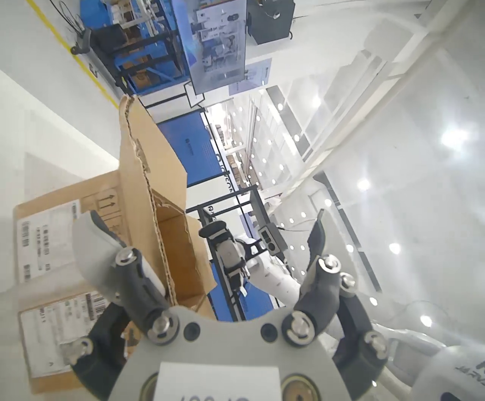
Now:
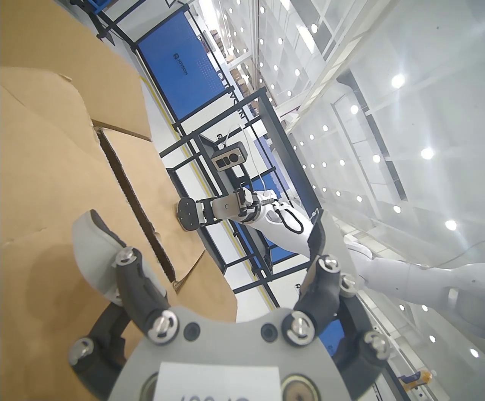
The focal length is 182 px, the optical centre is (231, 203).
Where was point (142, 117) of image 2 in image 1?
[182, 199]
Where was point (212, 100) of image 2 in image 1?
[210, 177]
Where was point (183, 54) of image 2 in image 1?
[194, 140]
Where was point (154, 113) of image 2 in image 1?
hidden
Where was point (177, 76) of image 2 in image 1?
[184, 155]
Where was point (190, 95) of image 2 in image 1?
[193, 170]
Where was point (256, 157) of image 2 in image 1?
[241, 231]
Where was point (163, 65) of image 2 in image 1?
[175, 144]
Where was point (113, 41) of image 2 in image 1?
hidden
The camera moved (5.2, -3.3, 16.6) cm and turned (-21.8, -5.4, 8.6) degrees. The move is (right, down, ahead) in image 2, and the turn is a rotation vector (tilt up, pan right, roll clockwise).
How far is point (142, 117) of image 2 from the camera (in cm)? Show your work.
In image 1: (182, 199)
Lens distortion: small
Without the rotation = (182, 199) rotated by (21.8, 5.4, -8.6) degrees = (192, 134)
Shift in x = 192 - 142 = 50 px
Pixels from centre = 192 - 231 = -39 px
Depth = (focal length * move right - pixels from centre * move ahead) / shift = (182 * 5.2 - (-39) * 16.6) / 50 = (946.4 - (-647.4)) / 50 = 1593.8 / 50 = 31.9 cm
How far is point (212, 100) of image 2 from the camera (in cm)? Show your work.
In image 1: (210, 177)
Lens distortion: small
Without the rotation = (210, 177) rotated by (21.8, 5.4, -8.6) degrees = (216, 102)
Shift in x = 216 - 212 = 4 px, too small to triangulate
Estimated depth ~ 276.2 cm
